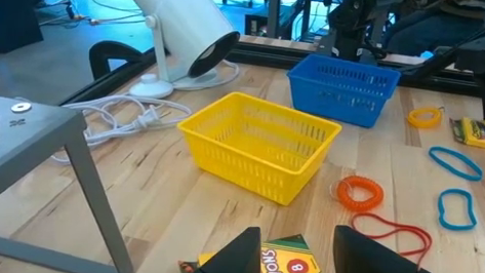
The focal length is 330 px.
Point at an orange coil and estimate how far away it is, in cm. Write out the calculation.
Pixel: (354, 181)
Endpoints: (337, 193), (382, 193)
Span in the image = 382 − 337 = 45 px
Real span ≈ 5.1 cm
Distance from the camera = focal length × real span / span in the image = 330 × 5.1 / 45 = 37.4 cm
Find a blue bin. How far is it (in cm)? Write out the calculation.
Pixel: (342, 88)
Endpoints: (290, 80), (387, 100)
Span in the image = √((387 − 290)² + (100 − 80)²) = 99 px
Real span ≈ 14.0 cm
Distance from the camera = focal length × real span / span in the image = 330 × 14.0 / 99 = 46.7 cm
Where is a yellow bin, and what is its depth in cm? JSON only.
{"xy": [258, 142], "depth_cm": 43.8}
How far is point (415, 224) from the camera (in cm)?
34.4
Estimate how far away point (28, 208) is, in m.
0.330
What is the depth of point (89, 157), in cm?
19.9
